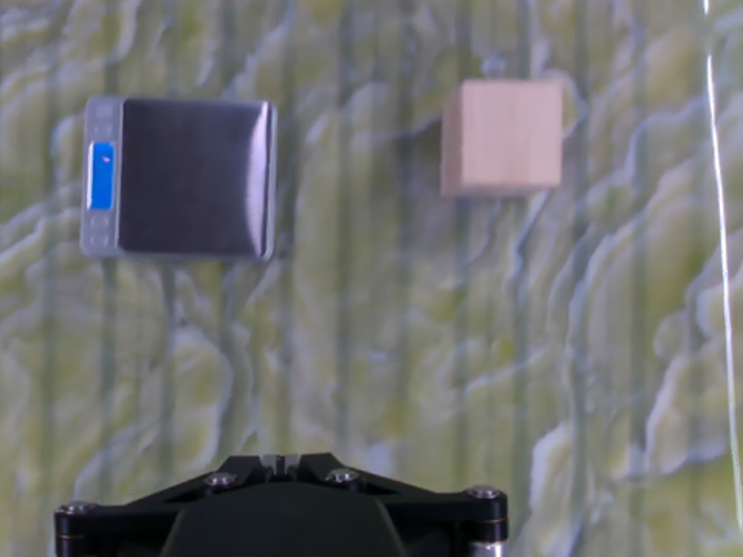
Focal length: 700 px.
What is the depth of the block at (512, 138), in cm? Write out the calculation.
Real span ≈ 7.1 cm
Endpoints: (443, 138), (561, 138)
Apparent span = 561 - 443 = 118 px
Distance = focal length × real span / apparent span = 700 × 7.1 / 118 = 42.1 cm
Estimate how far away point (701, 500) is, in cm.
47.5
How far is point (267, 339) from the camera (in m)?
0.476
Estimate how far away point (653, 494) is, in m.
0.475
